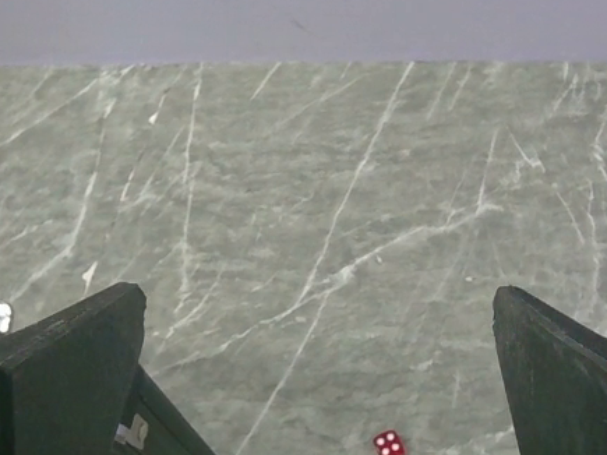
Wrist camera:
* **claw tip to the red die at (390, 447) distance:** 307mm
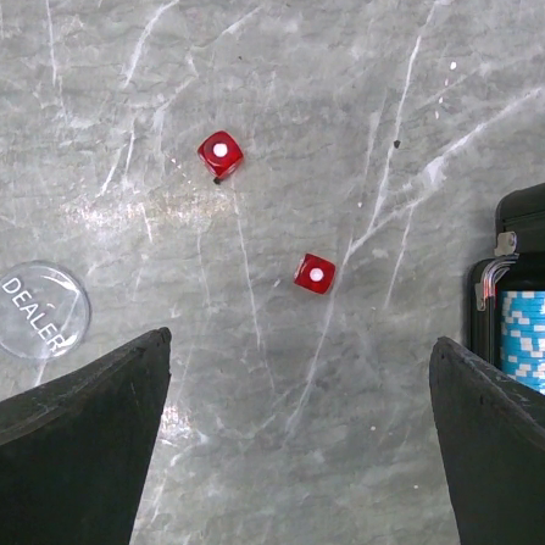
* **claw tip to the red die at (220, 151) distance:** 145mm
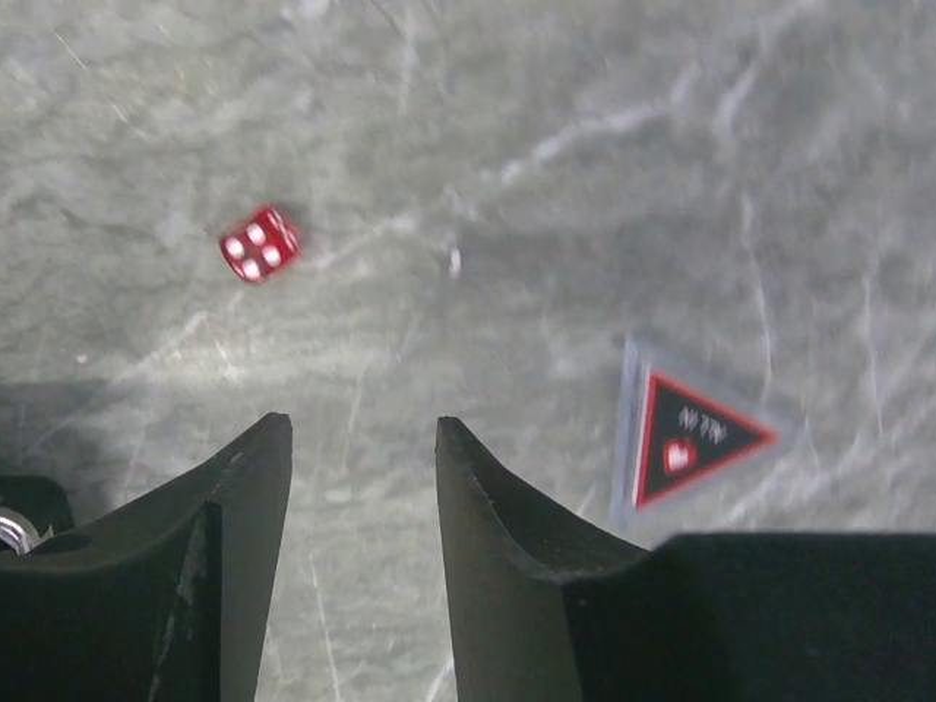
* **claw tip to the red die distance:** 66mm
